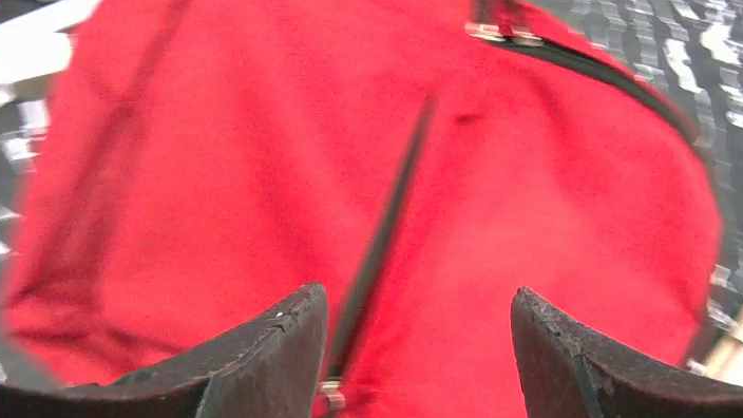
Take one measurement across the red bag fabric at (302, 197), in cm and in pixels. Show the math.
True size ≈ 40.4 cm
Edge pixels: (56, 89), (675, 362)
Apparent size = √((675 − 56)² + (362 − 89)²) = 677 px
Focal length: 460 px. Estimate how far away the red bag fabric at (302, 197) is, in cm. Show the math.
Distance from the camera = focal length × true size ÷ apparent size = 460 × 40.4 ÷ 677 = 27.5 cm
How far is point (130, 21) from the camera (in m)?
0.27
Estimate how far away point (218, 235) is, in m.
0.27
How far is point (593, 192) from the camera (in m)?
0.31
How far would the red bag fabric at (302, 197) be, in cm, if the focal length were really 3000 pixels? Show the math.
Distance from the camera = focal length × true size ÷ apparent size = 3000 × 40.4 ÷ 677 = 179.0 cm
